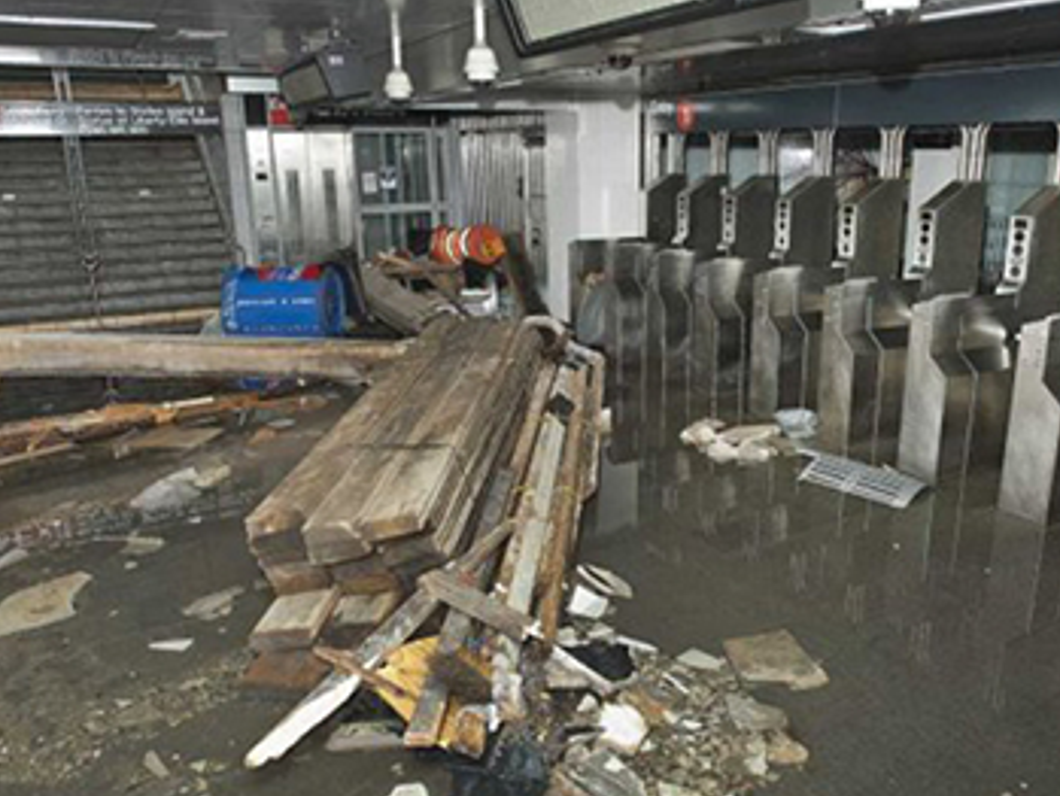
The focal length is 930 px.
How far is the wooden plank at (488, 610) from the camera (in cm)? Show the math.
Endpoints: (424, 575), (540, 637)
Physical span ≈ 46.3 cm
Apparent span = √((540 - 424)² + (637 - 575)²) = 132 px
Depth = focal length × physical span / apparent span = 930 × 46.3 / 132 = 326.2 cm
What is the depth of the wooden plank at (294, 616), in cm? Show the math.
Endpoints: (250, 646), (340, 595)
Physical span ≈ 38.2 cm
Apparent span = √((340 - 250)² + (646 - 595)²) = 103 px
Depth = focal length × physical span / apparent span = 930 × 38.2 / 103 = 344.9 cm
